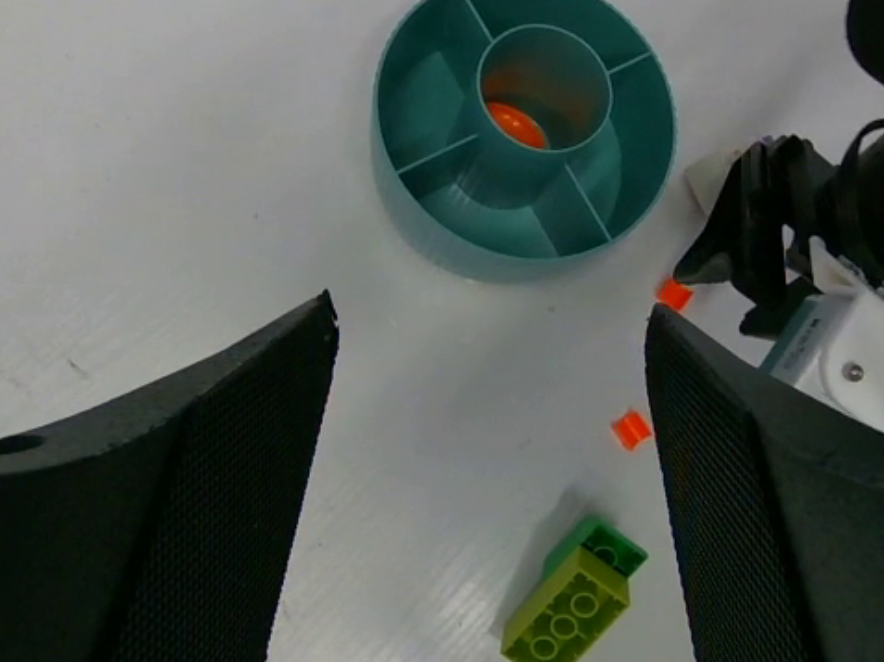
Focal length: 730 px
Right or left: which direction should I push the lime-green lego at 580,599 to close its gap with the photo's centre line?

Left

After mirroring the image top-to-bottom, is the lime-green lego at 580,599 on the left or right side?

Right

